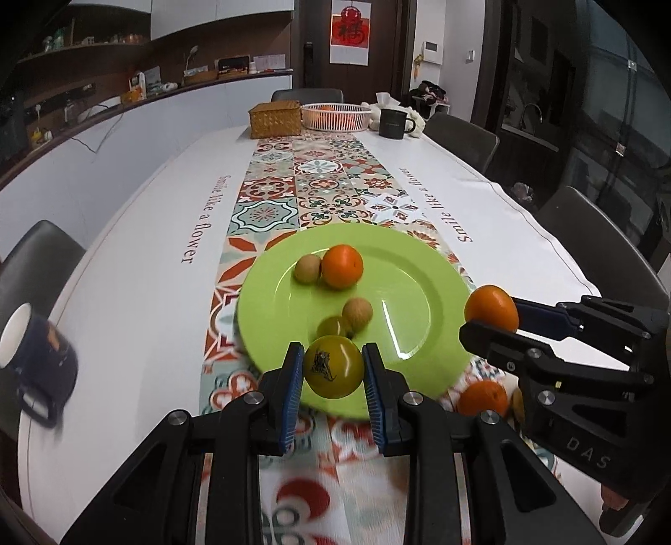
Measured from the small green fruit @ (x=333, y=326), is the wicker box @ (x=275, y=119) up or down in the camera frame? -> Up.
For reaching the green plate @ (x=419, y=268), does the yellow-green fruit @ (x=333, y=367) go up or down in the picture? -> Up.
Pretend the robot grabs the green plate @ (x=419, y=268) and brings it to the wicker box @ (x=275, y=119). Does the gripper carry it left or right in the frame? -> Left.
